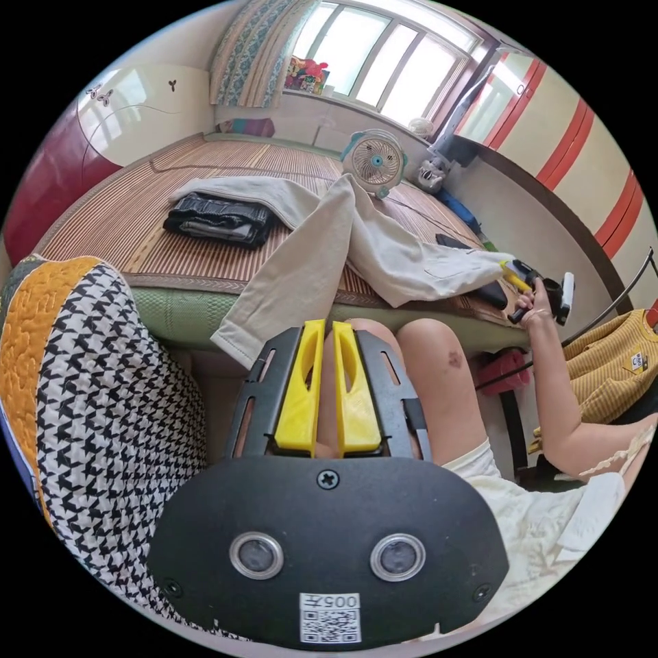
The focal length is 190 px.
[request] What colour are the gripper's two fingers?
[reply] The gripper's fingers are bright yellow.
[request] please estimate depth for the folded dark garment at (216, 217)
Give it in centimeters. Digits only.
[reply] 33.1
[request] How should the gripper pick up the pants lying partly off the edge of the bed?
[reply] Pinch the waistband and lift gently.
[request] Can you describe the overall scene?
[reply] This is a fisheye view of a bedroom, with a striped mat on the bed and clothes and a small fan resting on it. A person sits at the edge of the bed, holding a tool with a yellow part in one hand. There is a curtained window at the back and a wardrobe with red stripes on the right.
